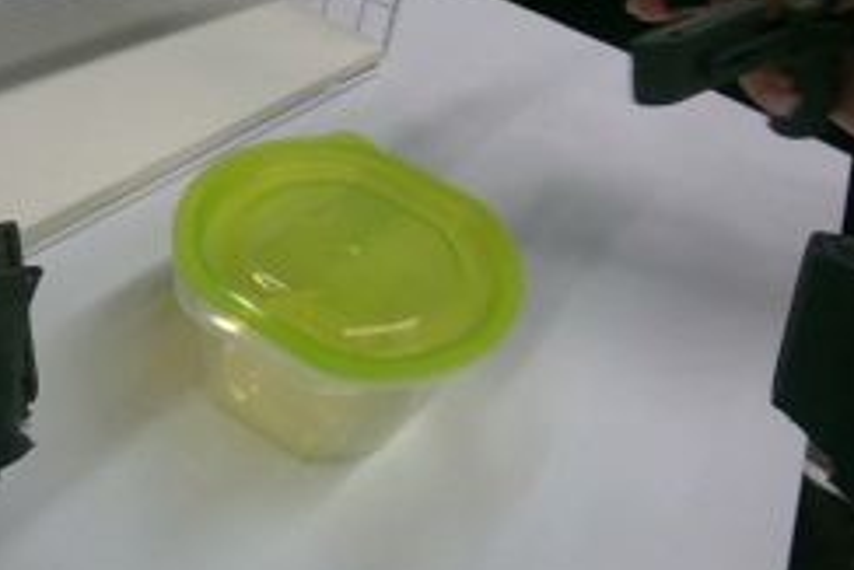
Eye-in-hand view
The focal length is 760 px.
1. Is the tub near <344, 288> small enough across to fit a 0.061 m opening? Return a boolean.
False
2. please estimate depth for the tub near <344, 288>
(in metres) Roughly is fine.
0.23 m.
